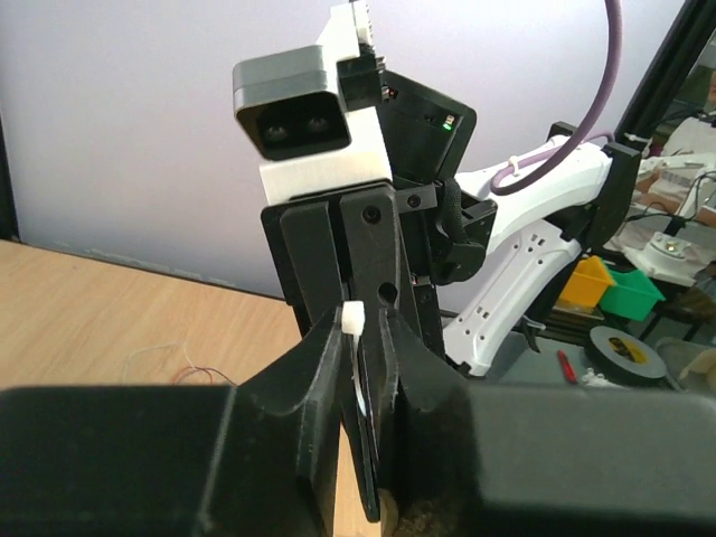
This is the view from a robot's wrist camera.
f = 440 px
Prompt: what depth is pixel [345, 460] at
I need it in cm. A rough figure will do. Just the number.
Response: 55

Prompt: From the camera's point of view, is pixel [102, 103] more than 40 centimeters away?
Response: yes

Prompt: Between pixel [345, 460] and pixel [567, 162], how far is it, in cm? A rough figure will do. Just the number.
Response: 43

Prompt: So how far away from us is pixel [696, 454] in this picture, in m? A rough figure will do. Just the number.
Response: 0.03

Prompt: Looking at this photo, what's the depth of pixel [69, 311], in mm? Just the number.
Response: 654

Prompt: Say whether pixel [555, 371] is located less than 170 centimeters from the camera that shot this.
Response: yes

